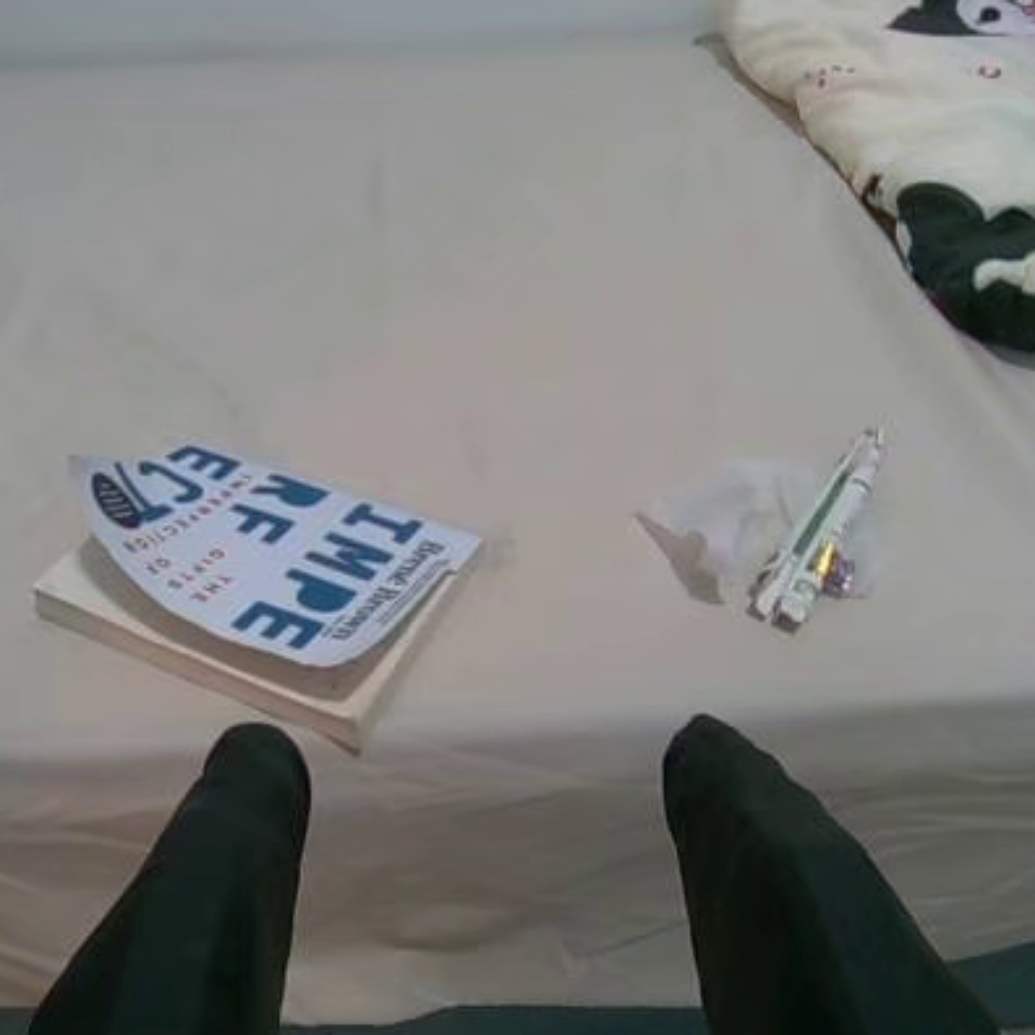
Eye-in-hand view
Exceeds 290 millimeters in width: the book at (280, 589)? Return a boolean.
false

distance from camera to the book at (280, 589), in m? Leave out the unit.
0.534

